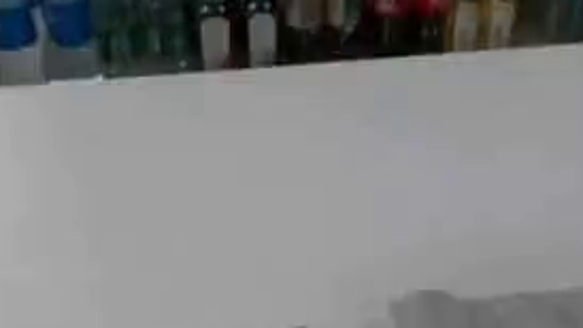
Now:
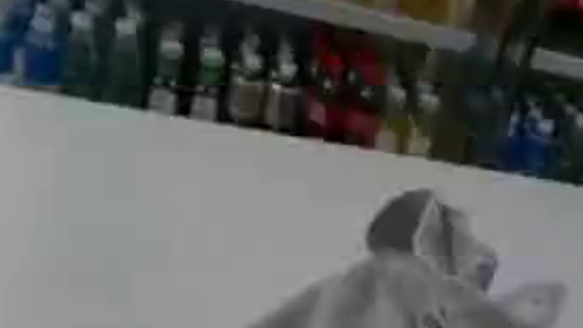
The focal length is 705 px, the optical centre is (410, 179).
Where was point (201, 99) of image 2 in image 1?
[256, 19]
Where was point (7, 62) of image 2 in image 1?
[30, 31]
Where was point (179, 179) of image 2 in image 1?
[485, 153]
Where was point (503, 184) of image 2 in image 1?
out of view
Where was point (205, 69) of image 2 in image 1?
out of view
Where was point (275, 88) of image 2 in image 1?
out of view
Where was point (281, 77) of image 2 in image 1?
out of view
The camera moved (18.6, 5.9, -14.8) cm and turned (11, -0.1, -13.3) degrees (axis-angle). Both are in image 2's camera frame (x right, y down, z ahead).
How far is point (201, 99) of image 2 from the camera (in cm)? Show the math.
Same point in image 1: (256, 19)
Lens distortion: small
Without the rotation = (256, 19) rotated by (-11, 0.1, 13.3) degrees = (286, 126)
Disparity in x = 286 - 201 = 85 px
Pixels from centre = 286 - 410 = -124 px
Depth = (focal length * move right - pixels from centre * move ahead) / disparity = (705 * 18.6 - (-124) * (-14.8)) / 85 = (13113 - 1835.2) / 85 = 11277.8 / 85 = 132.7 cm
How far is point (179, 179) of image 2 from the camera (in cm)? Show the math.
Same point in image 1: (485, 153)
Lens distortion: small
Without the rotation = (485, 153) rotated by (-11, 0.1, 13.3) degrees = (475, 307)
Disparity in x = 475 - 179 = 296 px
Pixels from centre = 475 - 410 = 65 px
Depth = (focal length * move right - pixels from centre * move ahead) / disparity = (705 * 18.6 - 65 * (-14.8)) / 296 = (13113 - (-962)) / 296 = 14075 / 296 = 47.6 cm
